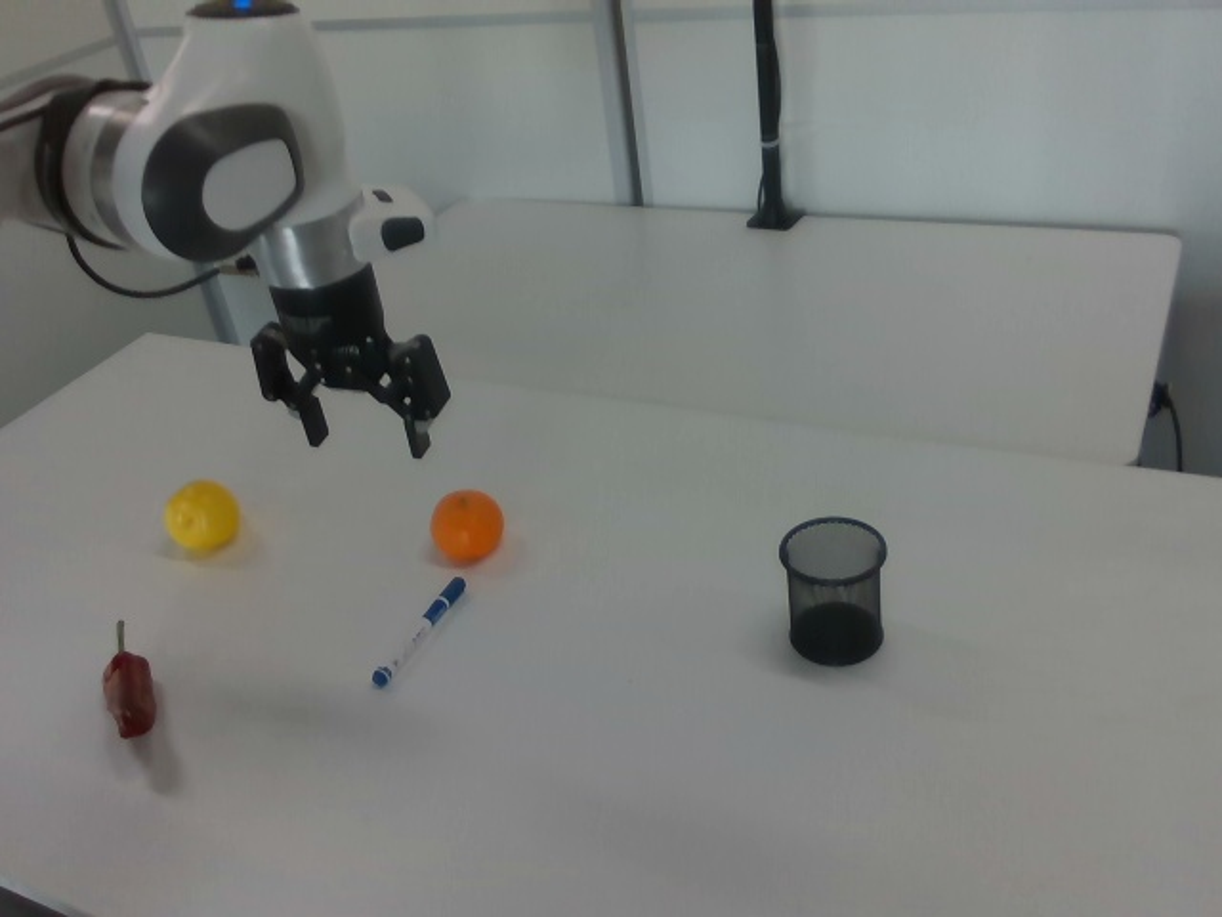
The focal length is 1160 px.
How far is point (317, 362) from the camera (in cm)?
87.3
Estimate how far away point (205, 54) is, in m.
0.697
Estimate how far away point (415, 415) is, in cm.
88.9
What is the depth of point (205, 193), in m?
0.677
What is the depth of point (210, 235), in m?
0.693
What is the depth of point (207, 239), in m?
0.694
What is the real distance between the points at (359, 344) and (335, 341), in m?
0.027
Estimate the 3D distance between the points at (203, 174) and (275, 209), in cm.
5.6
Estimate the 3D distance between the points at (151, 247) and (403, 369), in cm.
21.3
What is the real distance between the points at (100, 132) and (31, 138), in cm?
5.5
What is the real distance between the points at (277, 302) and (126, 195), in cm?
16.7
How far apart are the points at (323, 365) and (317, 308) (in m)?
0.067
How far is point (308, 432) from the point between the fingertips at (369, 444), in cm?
5.0
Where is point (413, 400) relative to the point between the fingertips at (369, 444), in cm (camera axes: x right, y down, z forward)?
4.3, -3.3, -4.5
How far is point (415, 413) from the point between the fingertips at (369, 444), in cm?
7.3
